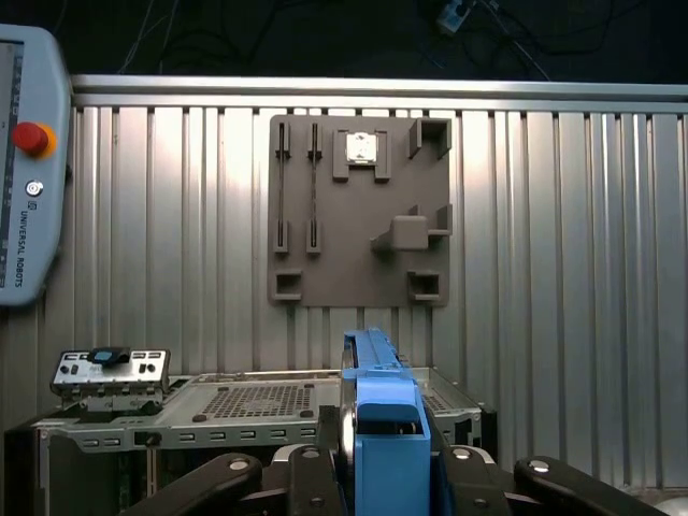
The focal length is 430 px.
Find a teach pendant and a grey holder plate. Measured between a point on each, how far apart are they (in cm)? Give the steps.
Teach pendant: pixel (26, 160), depth ≈ 44.1 cm
Grey holder plate: pixel (360, 210), depth ≈ 48.5 cm
Offset in the image plane ≈ 35.5 cm
Depth offset = 48.5 - 44.1 = 4.4 cm
Straight-line distance = sqrt(offset in the image plane^2 + depth offset^2) = sqrt(35.5^2 + 4.4^2) = 35.8 cm
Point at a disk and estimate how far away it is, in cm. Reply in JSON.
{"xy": [382, 414], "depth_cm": 11.2}
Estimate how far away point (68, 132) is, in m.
0.46
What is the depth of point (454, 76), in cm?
132.3
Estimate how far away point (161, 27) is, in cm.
128.9
